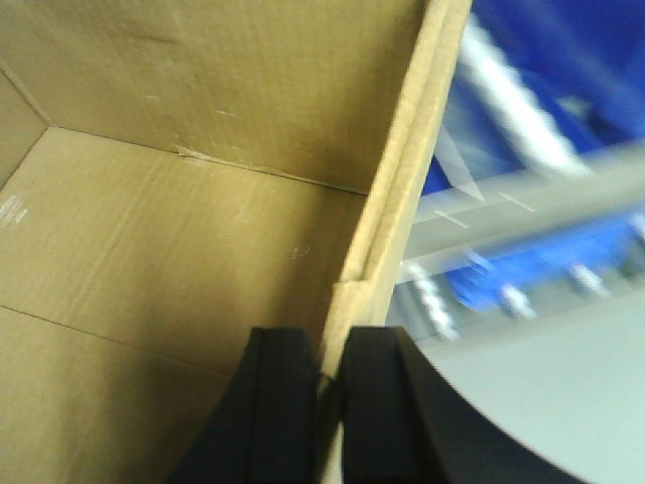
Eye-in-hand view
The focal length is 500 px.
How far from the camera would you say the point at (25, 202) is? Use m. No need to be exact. Estimated at 0.38 metres.
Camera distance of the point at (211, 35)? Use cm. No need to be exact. 27 centimetres.
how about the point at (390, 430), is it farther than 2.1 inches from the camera Yes
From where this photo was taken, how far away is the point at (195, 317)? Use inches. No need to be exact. Around 13 inches.
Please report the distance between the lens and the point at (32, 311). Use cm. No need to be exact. Close to 33 centimetres.
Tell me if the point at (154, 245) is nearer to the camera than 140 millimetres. No
